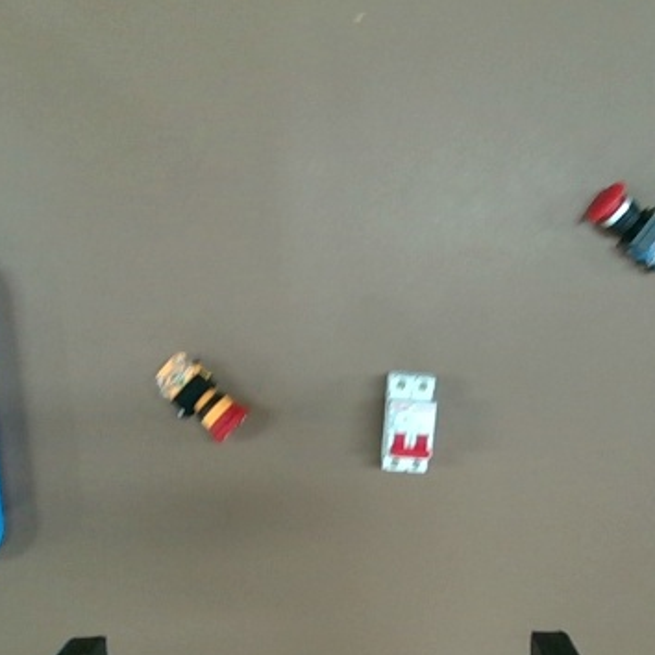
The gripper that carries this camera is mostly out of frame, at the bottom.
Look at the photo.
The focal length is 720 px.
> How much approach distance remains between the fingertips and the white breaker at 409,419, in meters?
0.394 meters
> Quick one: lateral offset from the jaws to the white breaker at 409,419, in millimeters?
48 millimeters to the right
